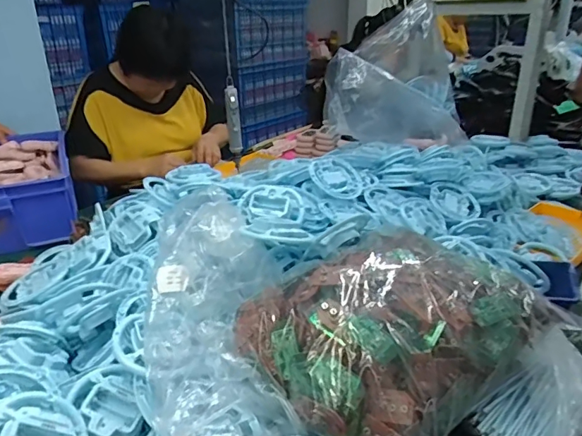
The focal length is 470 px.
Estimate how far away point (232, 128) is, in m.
1.188
